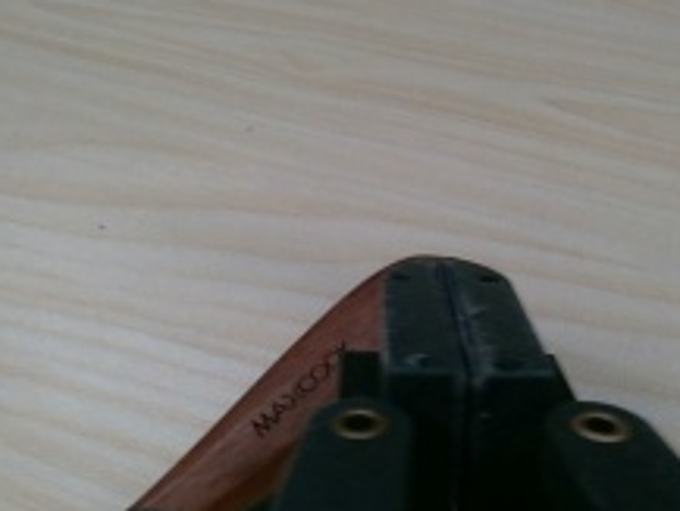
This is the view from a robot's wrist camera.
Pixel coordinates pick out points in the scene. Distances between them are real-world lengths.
Now find how far pixel x=647, y=330 is from pixel x=54, y=249. A rough figure will do.
About 6 in.

Depth reading at pixel x=54, y=249? A rough figure will do.
The depth is 7 in.

Which has the lower depth value, pixel x=647, y=330 or pixel x=136, y=208?
Pixel x=647, y=330 is closest.

